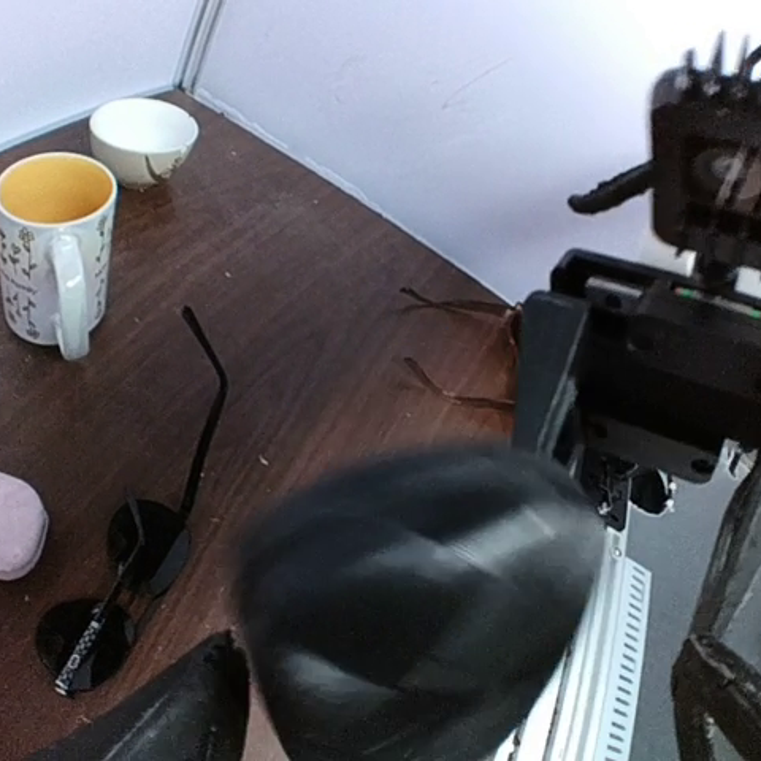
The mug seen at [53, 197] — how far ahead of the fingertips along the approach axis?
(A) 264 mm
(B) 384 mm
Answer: A
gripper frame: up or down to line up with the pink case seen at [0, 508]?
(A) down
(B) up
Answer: A
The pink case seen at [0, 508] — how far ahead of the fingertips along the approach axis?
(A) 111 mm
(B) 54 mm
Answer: A
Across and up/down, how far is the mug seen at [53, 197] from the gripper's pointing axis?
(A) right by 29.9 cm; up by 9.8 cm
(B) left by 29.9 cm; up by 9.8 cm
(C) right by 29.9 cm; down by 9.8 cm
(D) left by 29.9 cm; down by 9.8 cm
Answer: B
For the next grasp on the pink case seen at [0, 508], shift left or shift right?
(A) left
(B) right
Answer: A
